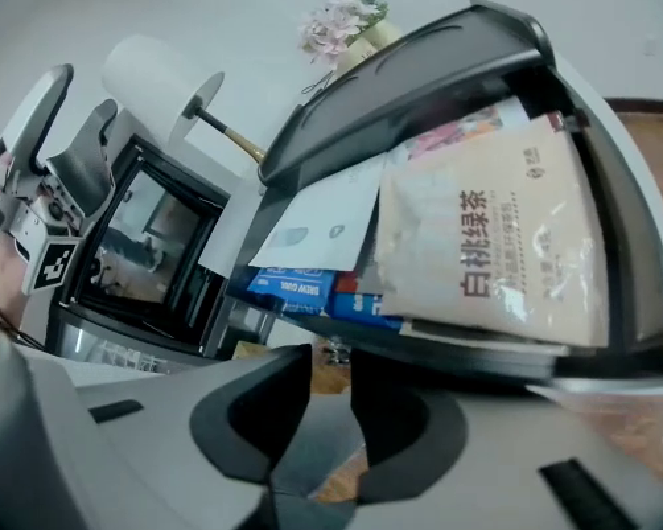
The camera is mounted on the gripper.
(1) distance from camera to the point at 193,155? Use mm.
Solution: Approximately 699 millimeters.
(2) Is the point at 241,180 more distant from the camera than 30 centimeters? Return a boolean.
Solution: True
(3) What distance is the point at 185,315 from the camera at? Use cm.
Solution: Around 133.1 centimeters.
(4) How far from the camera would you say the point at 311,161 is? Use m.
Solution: 0.148 meters.
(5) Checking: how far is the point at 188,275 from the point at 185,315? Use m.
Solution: Roughly 0.319 meters.
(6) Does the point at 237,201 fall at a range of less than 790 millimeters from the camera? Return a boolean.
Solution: True
